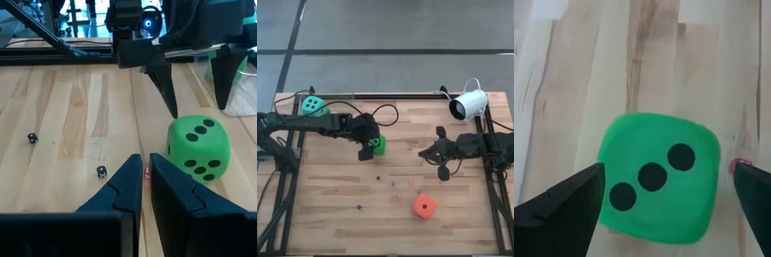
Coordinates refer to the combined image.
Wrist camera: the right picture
How far is it from the fingertips to the green die located at 656,179? Give it in centimetres. Reply in plain English.
It's 3.3 cm.
